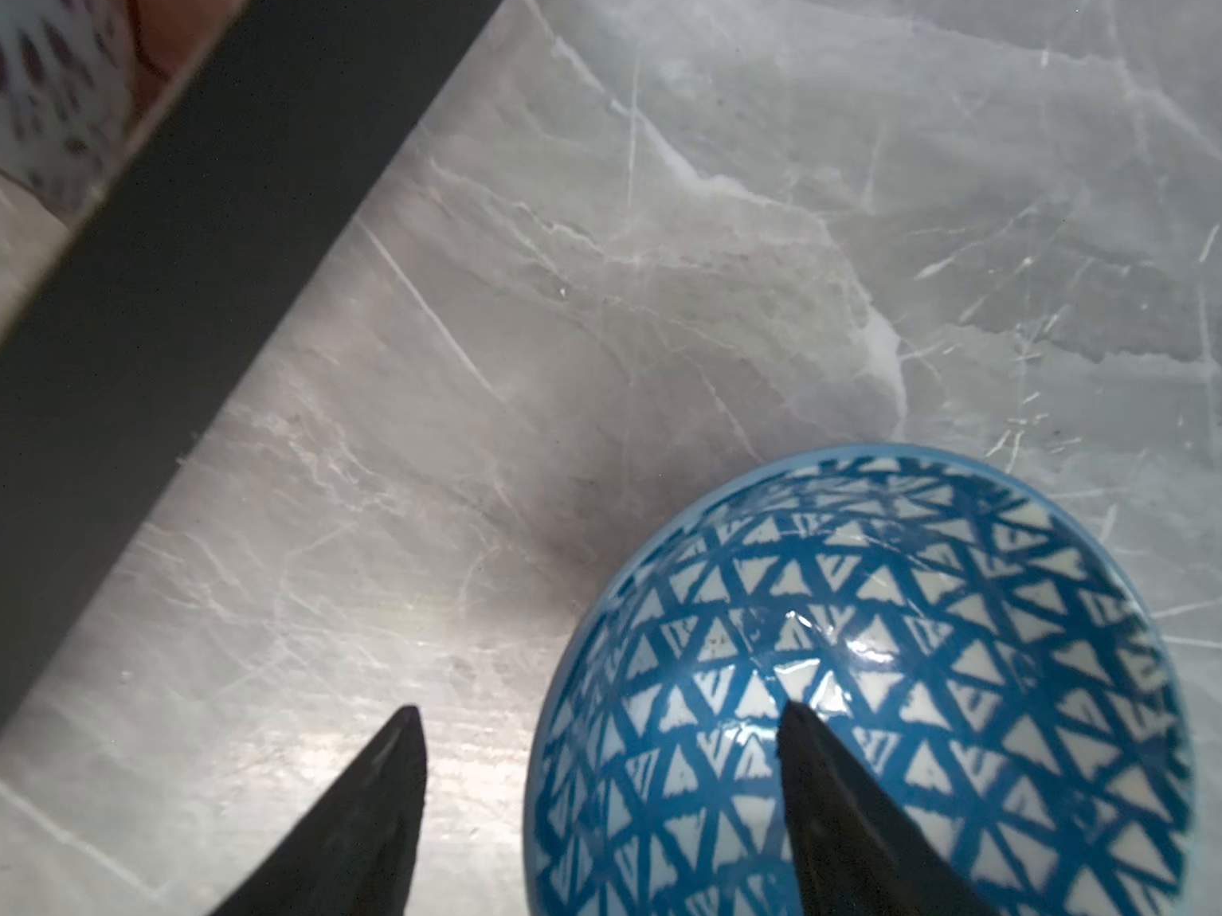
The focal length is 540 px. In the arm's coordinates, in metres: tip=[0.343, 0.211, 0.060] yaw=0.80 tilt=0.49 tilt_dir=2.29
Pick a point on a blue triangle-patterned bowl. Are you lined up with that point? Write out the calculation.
Blue triangle-patterned bowl: at (878, 585)
Where the gripper would land: (588, 630)
Offset right in the picture ≈ 0.070 m
Offset up in the picture ≈ 0.016 m
Picture right, in the arm's axes = (cos(yaw), sin(yaw)) = (cos(0.80), sin(0.80)) = (0.697, 0.717)
Picture up, in the arm's axes = (-sin(yaw), cos(yaw)) = (-0.717, 0.697)
Move = offset right · picture right + offset up · picture up = 0.070 · (0.697, 0.717) + 0.016 · (-0.717, 0.697) = (0.037, 0.061) m
Target = tip + move = (0.343, 0.211) + (0.037, 0.061) = (0.380, 0.272) m
Length of the move = √(0.037² + 0.061²) = 0.071 m
Lined up (within 0.02 m)? 0.071 ≥ 0.02, so no
